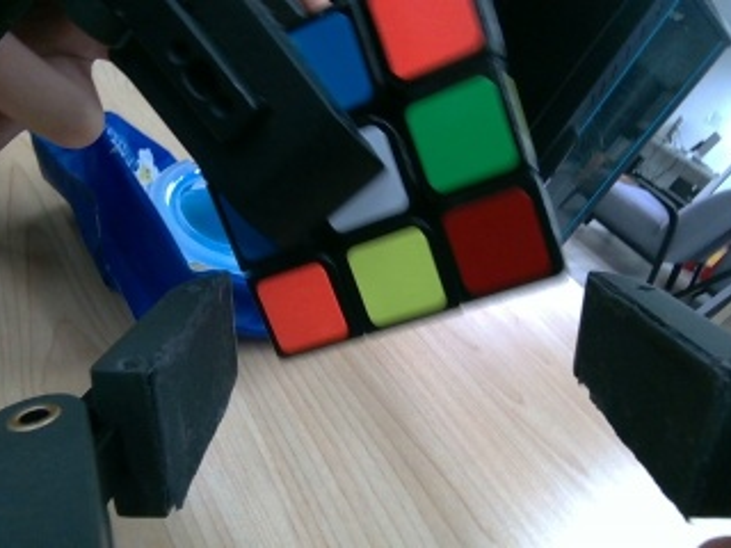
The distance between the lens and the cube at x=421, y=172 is 2.7 inches.
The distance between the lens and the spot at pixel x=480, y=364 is 12.1 inches.
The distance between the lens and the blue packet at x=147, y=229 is 7.5 inches.
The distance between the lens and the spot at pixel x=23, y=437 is 2.8 inches.
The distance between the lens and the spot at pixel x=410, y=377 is 10.5 inches.
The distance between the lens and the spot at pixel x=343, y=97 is 2.7 inches.
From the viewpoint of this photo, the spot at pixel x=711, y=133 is 155.8 inches away.
